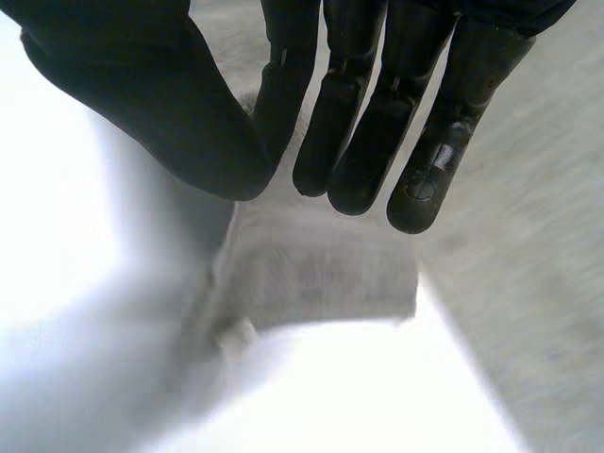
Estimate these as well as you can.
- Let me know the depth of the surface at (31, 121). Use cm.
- Approx. 38.1 centimeters.
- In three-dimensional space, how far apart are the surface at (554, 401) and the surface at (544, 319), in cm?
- Approx. 11.2 centimeters.
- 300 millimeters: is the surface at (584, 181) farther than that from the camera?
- Yes.
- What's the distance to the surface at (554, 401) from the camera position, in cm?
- Approx. 50.5 centimeters.
